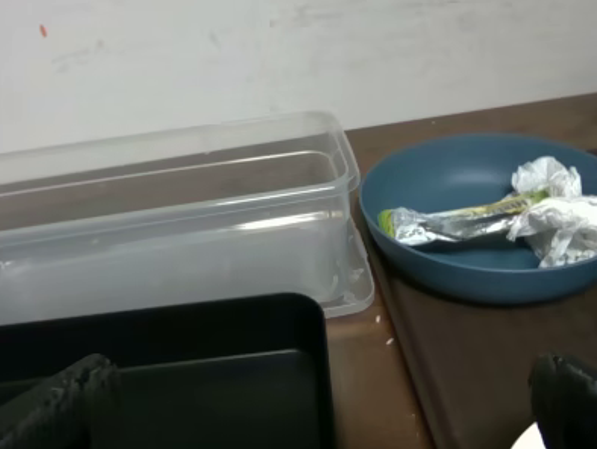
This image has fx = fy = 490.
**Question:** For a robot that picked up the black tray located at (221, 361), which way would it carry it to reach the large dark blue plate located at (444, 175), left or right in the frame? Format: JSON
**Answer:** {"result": "right"}

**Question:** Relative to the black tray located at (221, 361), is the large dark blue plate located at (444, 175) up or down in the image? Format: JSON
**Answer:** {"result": "up"}

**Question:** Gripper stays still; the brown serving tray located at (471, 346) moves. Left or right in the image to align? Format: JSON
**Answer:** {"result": "left"}

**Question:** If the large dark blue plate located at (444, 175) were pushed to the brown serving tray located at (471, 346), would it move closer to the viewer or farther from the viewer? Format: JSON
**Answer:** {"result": "closer"}

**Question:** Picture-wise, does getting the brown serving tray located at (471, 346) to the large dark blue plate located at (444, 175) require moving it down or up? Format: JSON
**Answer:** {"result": "up"}

